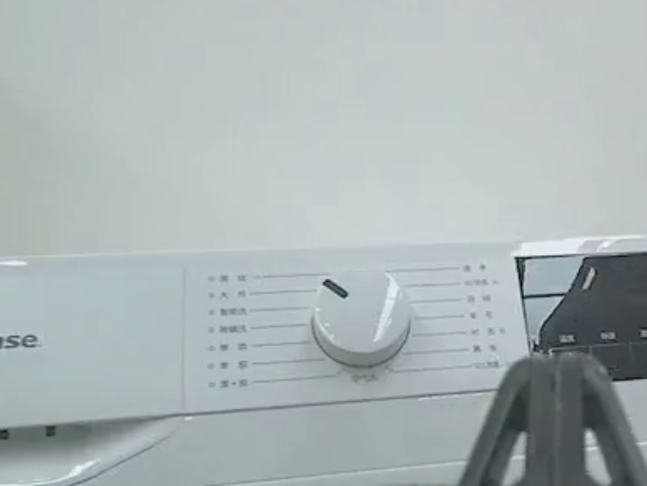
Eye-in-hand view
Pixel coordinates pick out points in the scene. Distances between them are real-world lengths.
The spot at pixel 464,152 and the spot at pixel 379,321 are 0.557 meters apart.
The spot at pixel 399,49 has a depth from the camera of 1.045 meters.
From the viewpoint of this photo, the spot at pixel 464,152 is 1.003 meters away.
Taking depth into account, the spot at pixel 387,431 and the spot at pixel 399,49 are 0.672 meters apart.
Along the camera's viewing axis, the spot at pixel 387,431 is 0.470 meters out.
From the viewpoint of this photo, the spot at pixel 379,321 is 0.485 meters away.
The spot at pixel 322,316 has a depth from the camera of 0.485 meters.
